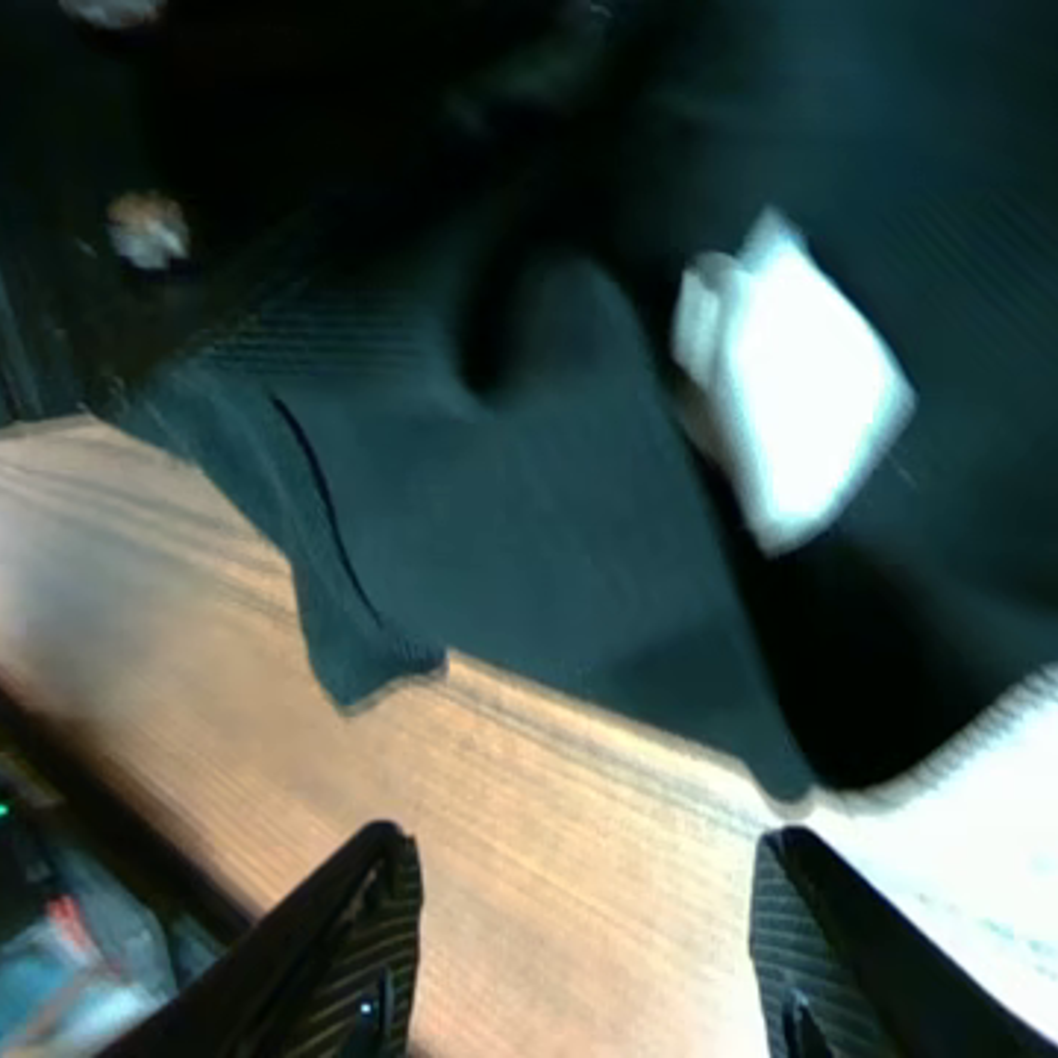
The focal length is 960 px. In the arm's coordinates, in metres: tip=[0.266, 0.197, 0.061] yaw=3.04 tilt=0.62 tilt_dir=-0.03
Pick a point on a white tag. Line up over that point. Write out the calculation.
White tag: at (809, 398)
Spot straight below the gripper: (842, 593)
Error right in the picture ≈ -0.009 m
Error up in the picture ≈ 0.029 m
Picture right, in the arm's axes = (cos(yaw), sin(yaw)) = (cos(3.04), sin(3.04)) = (-0.995, 0.101)
Picture up, in the arm's axes = (-sin(yaw), cos(yaw)) = (-0.101, -0.995)
Move = error right × picture right + error up × picture up = -0.009 × (-0.995, 0.101) + 0.029 × (-0.101, -0.995) = (0.006, -0.030) m
Goal = tip + move = (0.266, 0.197) + (0.006, -0.030) = (0.272, 0.167) m
Length of the move = √(0.006² + (-0.030)²) = 0.031 m
Already lined up (within 0.02 m)? 0.031 ≥ 0.02, so no
